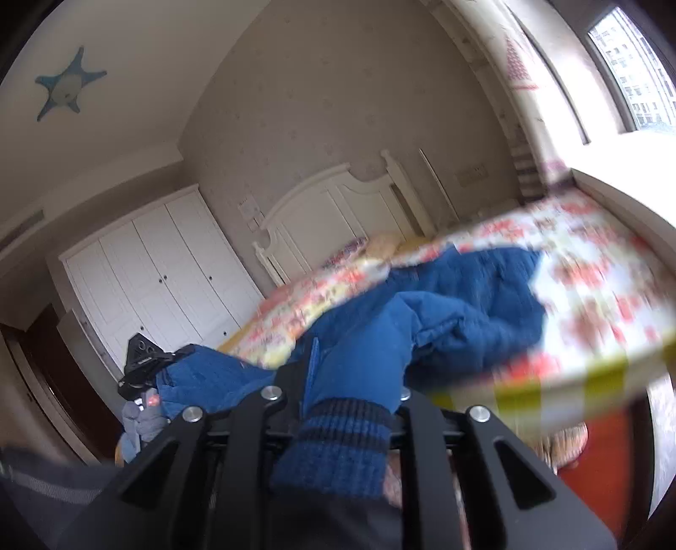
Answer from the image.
1. From where this photo was taken, how far away is the surface at (x=473, y=78)? Say it as you would aloud.
Eighty-five centimetres.
2. Estimate how far from the lens the surface at (x=224, y=81) is. Say it as you would aloud.
One hundred fifty-one centimetres.
3. Of the surface at (x=161, y=287) and the surface at (x=288, y=317), which one is farther from the camera?
The surface at (x=161, y=287).
4. I'm trying to figure out if the surface at (x=301, y=144) or the surface at (x=509, y=386) is closer to the camera. Which?
The surface at (x=509, y=386).
5. Depth estimate for the surface at (x=342, y=75), please. Say it as you would aloud.
One hundred fifteen centimetres.
